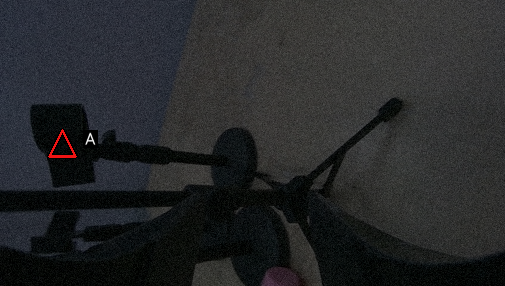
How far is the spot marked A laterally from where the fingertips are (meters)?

Left 0.188 m.

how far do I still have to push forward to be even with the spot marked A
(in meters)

0.092 m.

